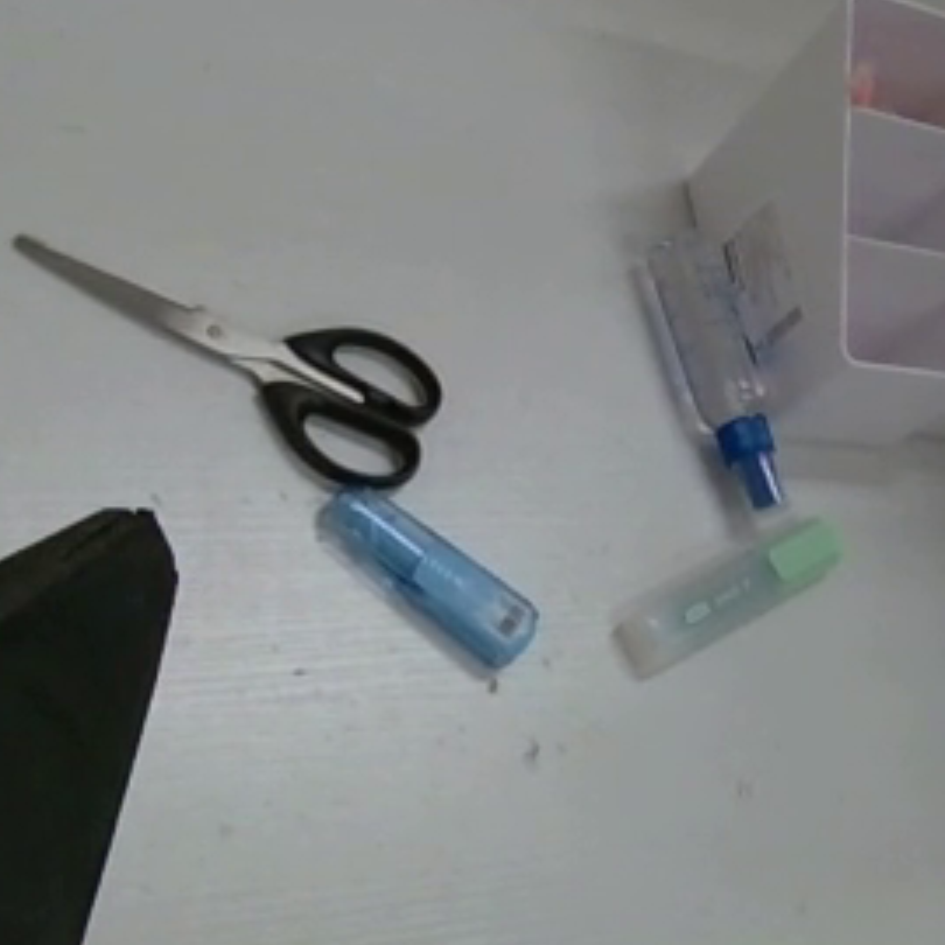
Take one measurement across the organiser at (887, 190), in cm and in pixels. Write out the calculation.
Actual size ≈ 19.2 cm
Opposite edges: (910, 1), (910, 435)
Size in pixels = 435 - 1 = 434 px
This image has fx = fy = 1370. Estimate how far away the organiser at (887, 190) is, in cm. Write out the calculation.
Distance from the camera = focal length · actual size / size in pixels = 1370 · 19.2 / 434 = 60.6 cm
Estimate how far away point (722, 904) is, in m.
0.486
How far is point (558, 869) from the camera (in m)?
0.459
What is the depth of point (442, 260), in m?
0.560
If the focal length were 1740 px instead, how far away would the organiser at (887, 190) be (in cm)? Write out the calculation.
Distance from the camera = focal length · actual size / size in pixels = 1740 · 19.2 / 434 = 77.0 cm
